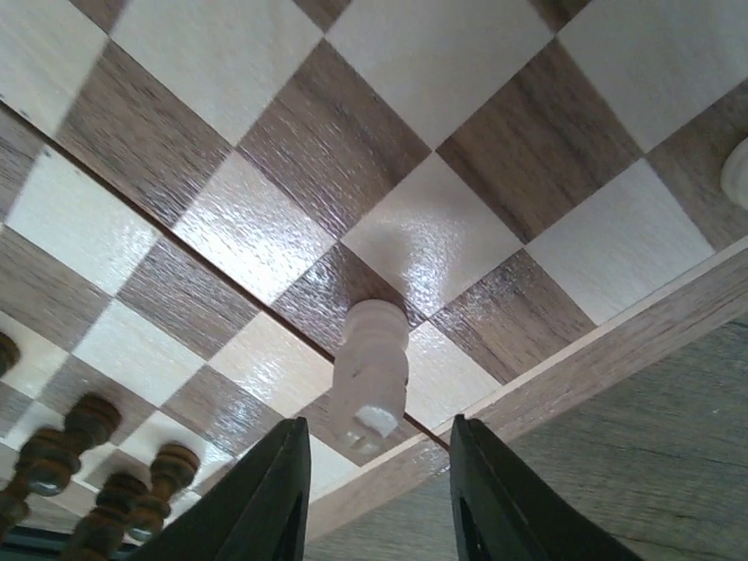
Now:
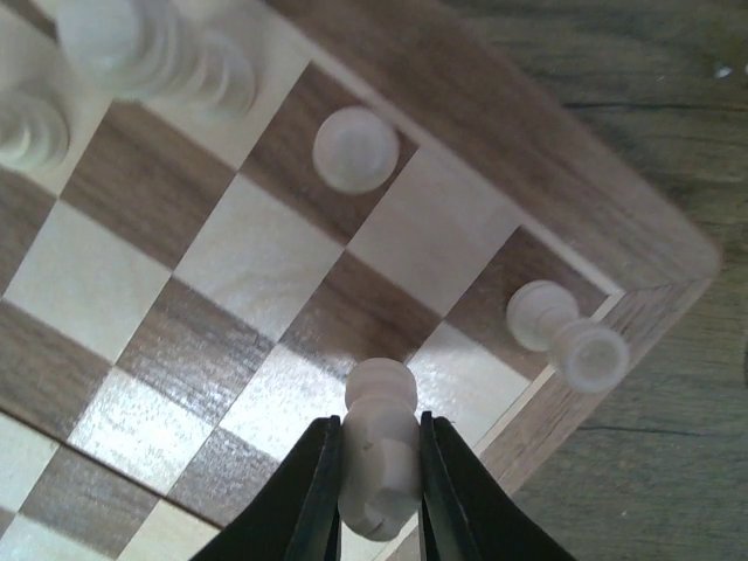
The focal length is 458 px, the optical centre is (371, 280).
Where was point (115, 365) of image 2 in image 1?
[235, 148]
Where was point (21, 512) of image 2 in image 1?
[118, 297]
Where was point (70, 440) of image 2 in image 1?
[175, 230]
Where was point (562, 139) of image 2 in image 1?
out of view
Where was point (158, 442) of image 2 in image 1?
[270, 250]
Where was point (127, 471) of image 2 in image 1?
[232, 275]
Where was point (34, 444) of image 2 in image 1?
[135, 227]
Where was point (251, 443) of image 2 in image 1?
[373, 267]
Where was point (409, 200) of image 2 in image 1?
out of view
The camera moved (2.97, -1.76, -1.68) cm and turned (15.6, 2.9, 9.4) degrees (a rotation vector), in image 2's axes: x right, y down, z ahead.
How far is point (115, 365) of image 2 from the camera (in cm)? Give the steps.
In image 1: (235, 148)
Lens distortion: small
With the camera's turn undone = (235, 148) rotated by (-15.6, -2.9, -9.4) degrees = (205, 300)
Shift in x = 205 - 115 = 90 px
Pixels from centre = 205 - 371 = -166 px
Depth = (focal length * move right - pixels from centre * move ahead) / shift = (458 * 2.97 - (-166) * (-1.68)) / 90 = (1360.26 - 278.88) / 90 = 1081.38 / 90 = 12.0 cm
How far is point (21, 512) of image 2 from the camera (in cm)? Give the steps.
In image 1: (118, 297)
Lens distortion: small
With the camera's turn undone = (118, 297) rotated by (-15.6, -2.9, -9.4) degrees = (87, 477)
Shift in x = 87 - 21 = 66 px
Pixels from centre = 87 - 371 = -284 px
Depth = (focal length * move right - pixels from centre * move ahead) / shift = (458 * 2.97 - (-284) * (-1.68)) / 66 = (1360.26 - 477.12) / 66 = 883.14 / 66 = 13.4 cm
